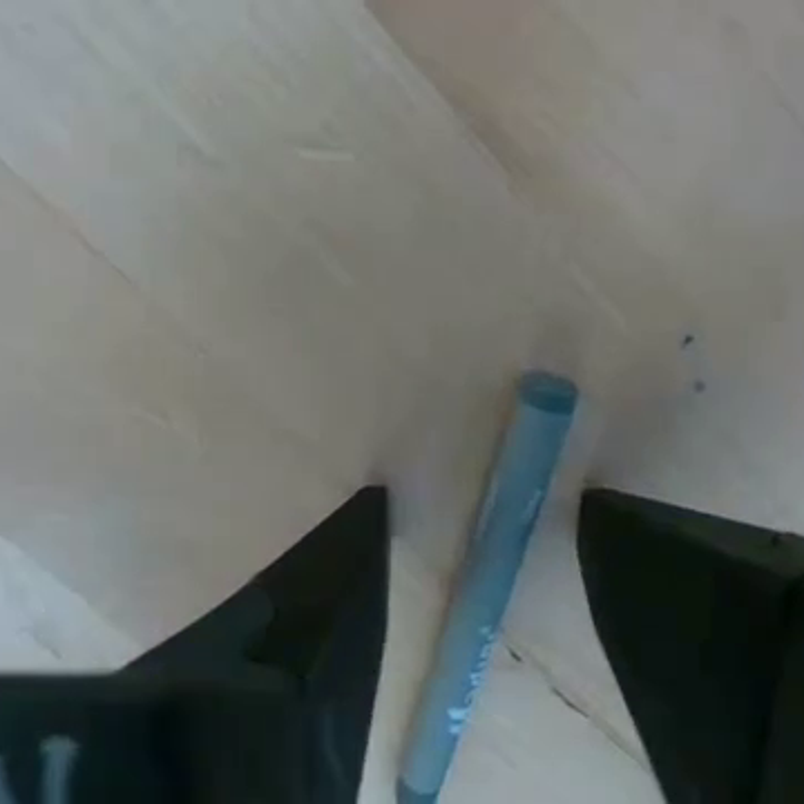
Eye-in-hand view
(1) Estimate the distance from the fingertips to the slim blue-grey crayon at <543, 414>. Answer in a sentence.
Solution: The distance separating the slim blue-grey crayon at <543, 414> from the fingertips is 0.7 inches.
